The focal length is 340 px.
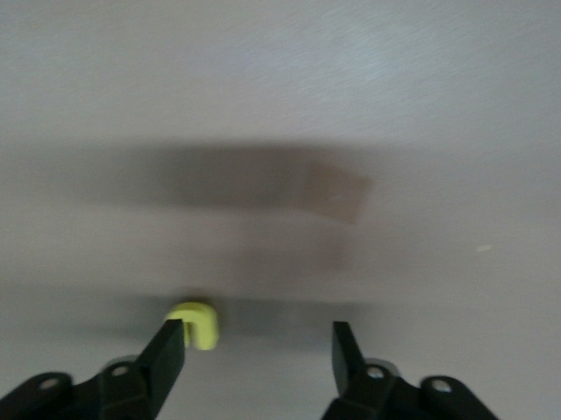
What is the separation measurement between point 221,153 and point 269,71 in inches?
1.66

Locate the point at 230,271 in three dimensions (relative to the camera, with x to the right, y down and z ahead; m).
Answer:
(-0.027, 0.031, 0.173)

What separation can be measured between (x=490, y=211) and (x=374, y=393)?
0.10m

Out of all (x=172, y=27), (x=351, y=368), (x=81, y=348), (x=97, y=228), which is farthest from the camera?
(x=81, y=348)

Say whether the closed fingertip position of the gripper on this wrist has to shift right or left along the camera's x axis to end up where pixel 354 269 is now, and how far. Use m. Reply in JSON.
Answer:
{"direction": "right", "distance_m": 0.046}

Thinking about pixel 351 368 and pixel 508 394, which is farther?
pixel 508 394

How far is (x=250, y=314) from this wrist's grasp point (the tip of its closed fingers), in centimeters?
1.7

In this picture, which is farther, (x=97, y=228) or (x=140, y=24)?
(x=97, y=228)

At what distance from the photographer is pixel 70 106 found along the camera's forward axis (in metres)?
0.16

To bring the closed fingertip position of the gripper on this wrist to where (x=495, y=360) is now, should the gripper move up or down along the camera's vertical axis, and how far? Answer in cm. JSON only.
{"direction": "down", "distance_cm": 1.9}

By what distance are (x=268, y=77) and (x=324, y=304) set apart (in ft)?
0.37

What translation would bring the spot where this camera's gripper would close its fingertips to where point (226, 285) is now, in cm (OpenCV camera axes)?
(-1.8, -2.1, 1.2)

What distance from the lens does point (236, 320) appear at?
0.18m

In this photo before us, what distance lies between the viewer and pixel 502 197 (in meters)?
0.15

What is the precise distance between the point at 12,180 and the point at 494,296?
9.70 inches

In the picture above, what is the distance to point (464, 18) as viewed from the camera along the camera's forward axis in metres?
0.14

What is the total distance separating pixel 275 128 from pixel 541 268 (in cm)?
14.3

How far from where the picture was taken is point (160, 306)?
181 mm

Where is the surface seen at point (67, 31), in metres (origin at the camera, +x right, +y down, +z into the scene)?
(-0.094, -0.079, 0.147)

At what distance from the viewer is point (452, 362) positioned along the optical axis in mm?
178

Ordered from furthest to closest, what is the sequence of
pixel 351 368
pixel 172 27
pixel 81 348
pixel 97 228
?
pixel 81 348, pixel 97 228, pixel 172 27, pixel 351 368

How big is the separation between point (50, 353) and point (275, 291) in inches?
5.45

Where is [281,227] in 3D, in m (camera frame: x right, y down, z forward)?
(0.000, 0.008, 0.165)

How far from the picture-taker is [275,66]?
14.6 cm

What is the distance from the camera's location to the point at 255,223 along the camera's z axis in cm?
16.5

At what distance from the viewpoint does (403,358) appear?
179 mm

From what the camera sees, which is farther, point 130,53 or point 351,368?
point 130,53
